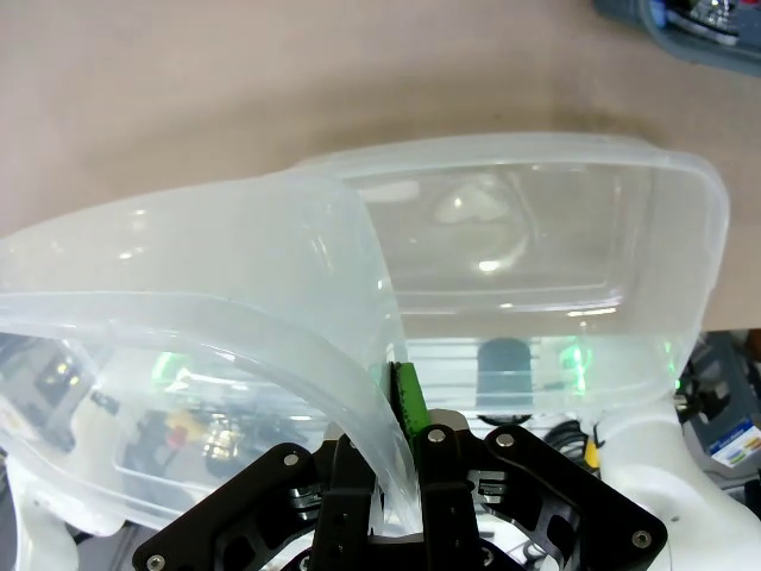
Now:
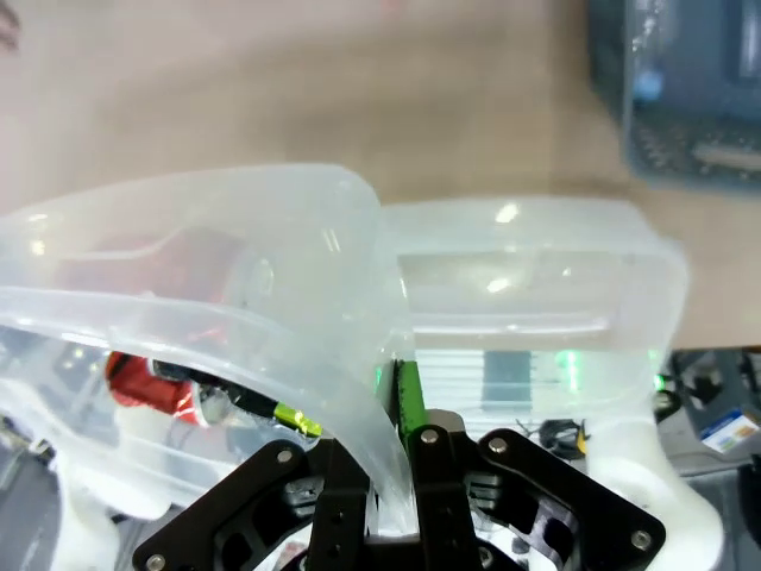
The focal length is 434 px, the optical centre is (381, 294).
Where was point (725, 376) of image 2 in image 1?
[732, 388]
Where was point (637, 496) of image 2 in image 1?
[662, 506]
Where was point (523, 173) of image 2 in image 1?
[516, 103]
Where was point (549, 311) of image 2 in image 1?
[555, 283]
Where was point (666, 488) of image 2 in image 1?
[697, 497]
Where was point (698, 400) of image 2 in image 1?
[704, 415]
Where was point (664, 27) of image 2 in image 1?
out of view
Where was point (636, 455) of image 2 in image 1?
[660, 459]
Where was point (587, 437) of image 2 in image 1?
[600, 444]
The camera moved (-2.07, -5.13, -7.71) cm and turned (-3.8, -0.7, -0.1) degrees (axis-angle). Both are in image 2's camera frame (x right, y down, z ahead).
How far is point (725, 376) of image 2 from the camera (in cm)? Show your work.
Match in image 1: (732, 388)
Lens distortion: too large to triangulate
Estimated depth ≈ 129.2 cm
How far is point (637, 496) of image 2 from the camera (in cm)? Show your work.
Match in image 1: (662, 506)
Lens distortion: too large to triangulate
Estimated depth ≈ 42.4 cm
